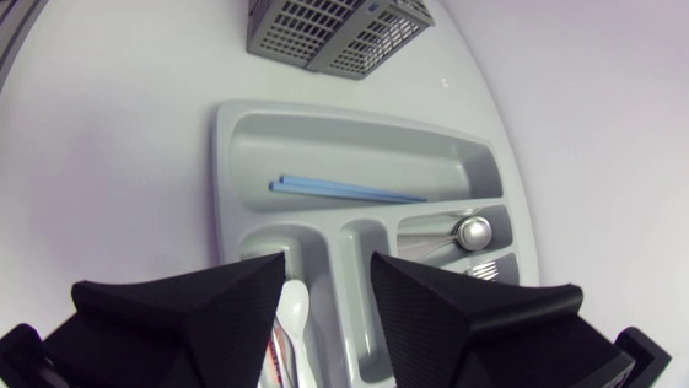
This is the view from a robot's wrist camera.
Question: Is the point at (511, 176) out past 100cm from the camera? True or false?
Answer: false

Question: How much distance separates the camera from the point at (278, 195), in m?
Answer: 0.212m

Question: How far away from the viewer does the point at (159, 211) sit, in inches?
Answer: 6.2in

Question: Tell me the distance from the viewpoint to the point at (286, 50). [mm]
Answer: 237mm

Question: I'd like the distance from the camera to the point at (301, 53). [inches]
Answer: 9.5in

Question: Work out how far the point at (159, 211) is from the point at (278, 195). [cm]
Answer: 9.1cm

